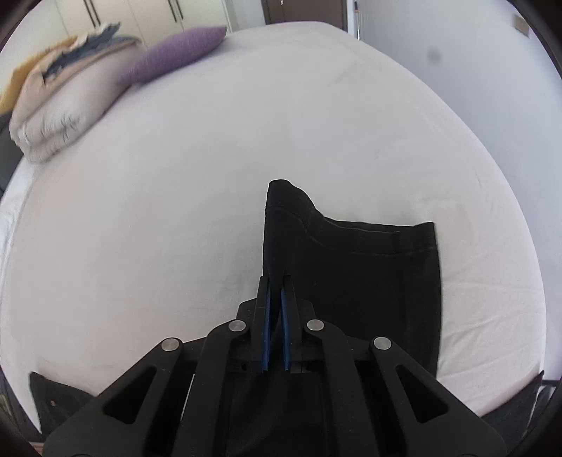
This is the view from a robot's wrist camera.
the spot at pixel (x=350, y=297) depth value (metres) ... 0.147
camera-nearest of the spot at pixel (x=359, y=324) and the spot at pixel (x=379, y=399) ... spot at pixel (x=379, y=399)
nearer the camera, the spot at pixel (x=194, y=216) or the spot at pixel (x=359, y=285) ... spot at pixel (x=359, y=285)
Euclidean the spot at pixel (x=448, y=192)–the pant leg at pixel (x=351, y=267) (metres) ... 0.127
camera depth of the pant leg at pixel (x=351, y=267) (metres) ... 0.155
measured depth of the spot at pixel (x=339, y=288) (metres) ... 0.150
d(the spot at pixel (x=194, y=216), the spot at pixel (x=350, y=297)) (metres) ... 0.153
